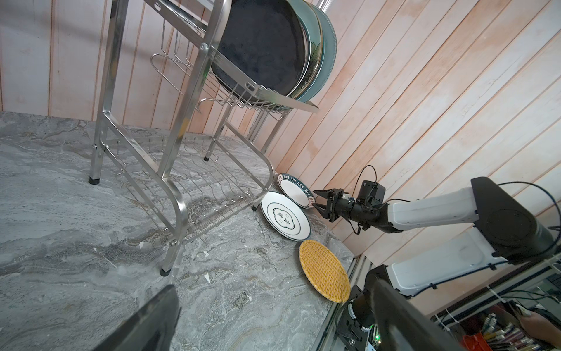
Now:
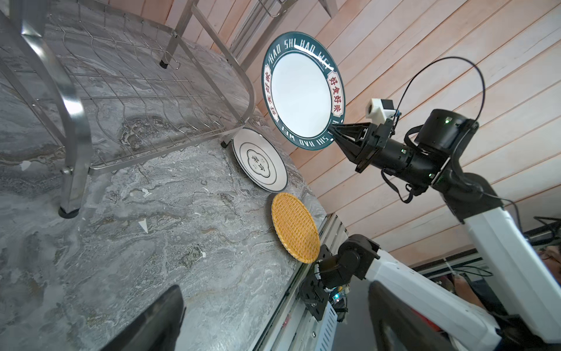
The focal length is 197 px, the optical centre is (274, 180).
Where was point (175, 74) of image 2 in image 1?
[215, 164]
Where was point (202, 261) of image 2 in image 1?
[250, 303]
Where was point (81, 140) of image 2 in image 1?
[184, 223]
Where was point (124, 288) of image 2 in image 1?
[201, 324]
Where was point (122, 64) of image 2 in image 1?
[182, 166]
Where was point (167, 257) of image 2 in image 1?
[224, 301]
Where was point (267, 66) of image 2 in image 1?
moved
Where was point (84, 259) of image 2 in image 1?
hidden
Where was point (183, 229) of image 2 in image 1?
[233, 279]
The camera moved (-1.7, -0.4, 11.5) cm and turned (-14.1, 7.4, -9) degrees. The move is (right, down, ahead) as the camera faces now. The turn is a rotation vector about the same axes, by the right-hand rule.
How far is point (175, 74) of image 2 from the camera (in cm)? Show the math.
In image 1: (215, 164)
Lens distortion: small, but non-square pixels can throw off triangulation
Depth ≈ 49.2 cm
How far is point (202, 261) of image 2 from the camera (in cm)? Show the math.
In image 1: (250, 303)
Lens distortion: small, but non-square pixels can throw off triangulation
Depth ≈ 30.4 cm
